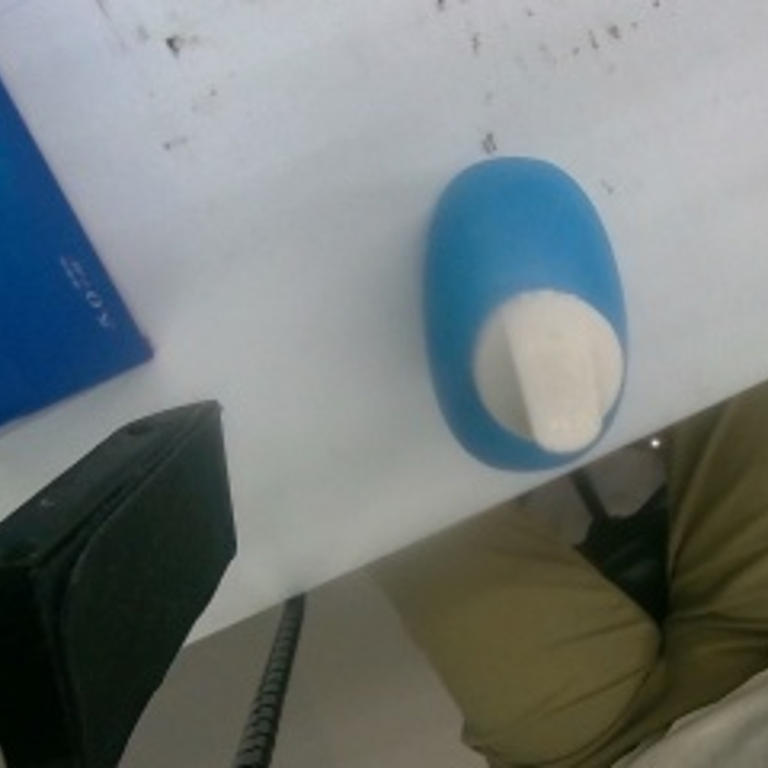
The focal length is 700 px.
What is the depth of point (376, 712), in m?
1.089
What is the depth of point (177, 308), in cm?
32.7
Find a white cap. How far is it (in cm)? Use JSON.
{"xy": [552, 353], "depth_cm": 14.5}
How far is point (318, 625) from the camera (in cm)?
104.8
